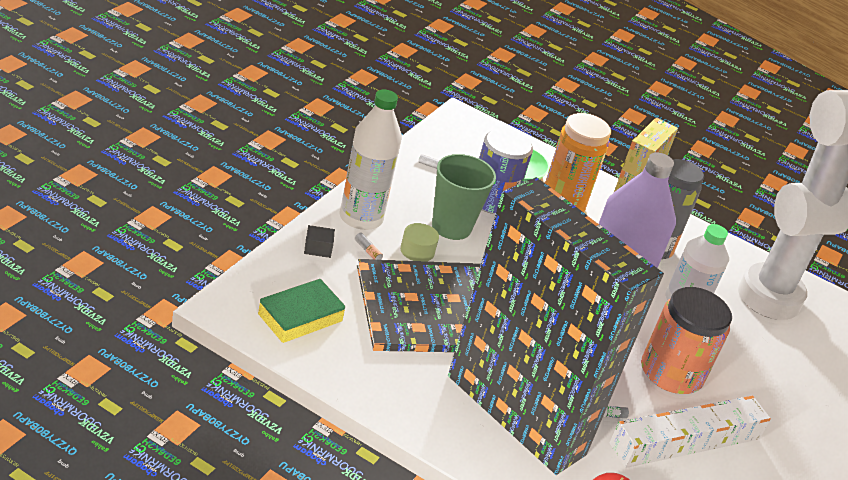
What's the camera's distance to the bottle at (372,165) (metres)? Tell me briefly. Looks like 1.62 meters.
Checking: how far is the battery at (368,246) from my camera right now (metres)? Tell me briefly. I'd say 1.64 meters.
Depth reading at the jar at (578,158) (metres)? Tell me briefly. Roughly 1.74 meters from the viewpoint.
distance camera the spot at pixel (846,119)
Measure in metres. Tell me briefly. Its depth is about 1.52 meters.
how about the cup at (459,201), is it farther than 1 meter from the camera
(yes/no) yes
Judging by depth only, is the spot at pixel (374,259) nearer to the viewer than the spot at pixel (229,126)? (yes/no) yes
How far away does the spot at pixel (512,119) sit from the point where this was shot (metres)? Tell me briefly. The depth is 3.40 meters.
